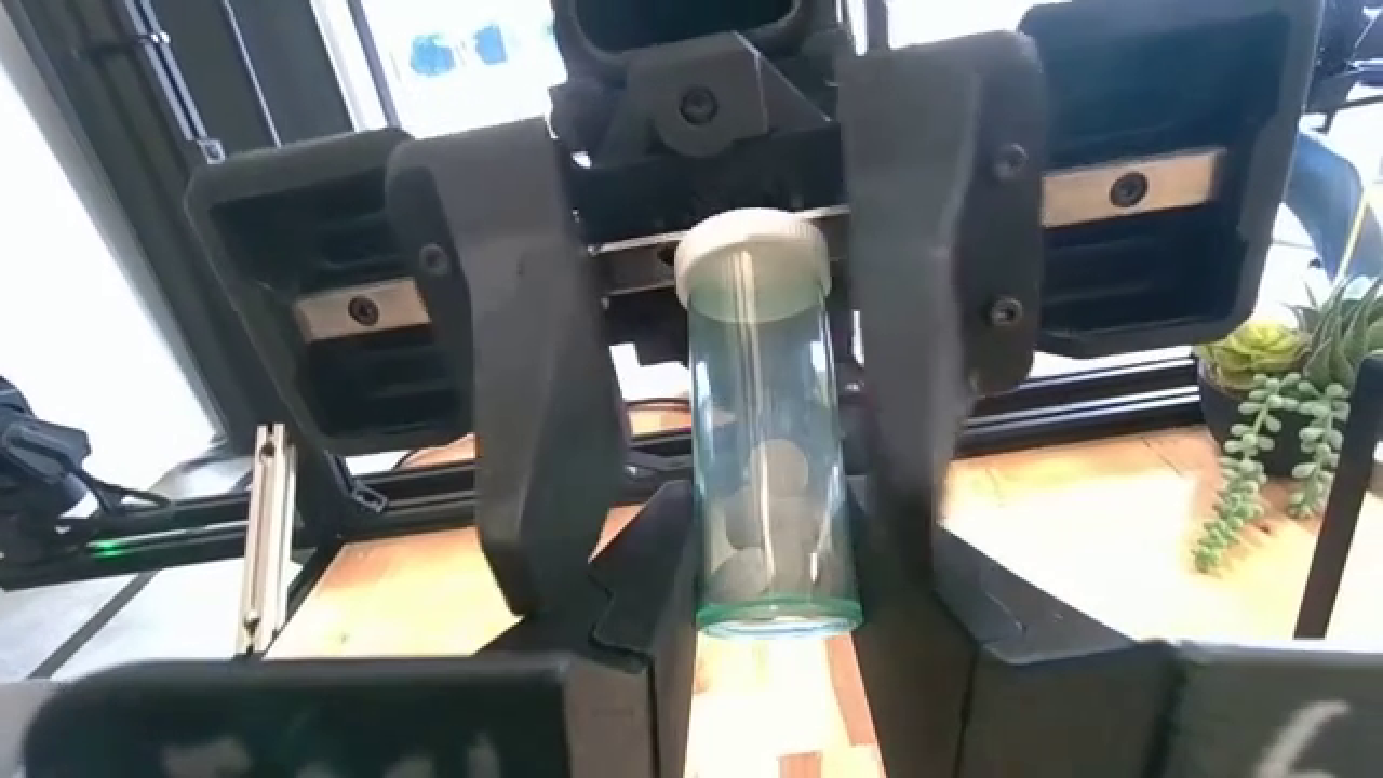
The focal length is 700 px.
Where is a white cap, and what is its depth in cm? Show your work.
Location: (750, 262)
Opposite edges: (675, 264), (828, 264)
Size in the image = 828 - 675 = 153 px
Physical size: about 2.3 cm
Depth = focal length * physical size / size in the image = 700 * 2.3 / 153 = 10.5 cm
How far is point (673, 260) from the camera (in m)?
0.120
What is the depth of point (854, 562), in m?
0.089
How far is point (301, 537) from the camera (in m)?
0.530
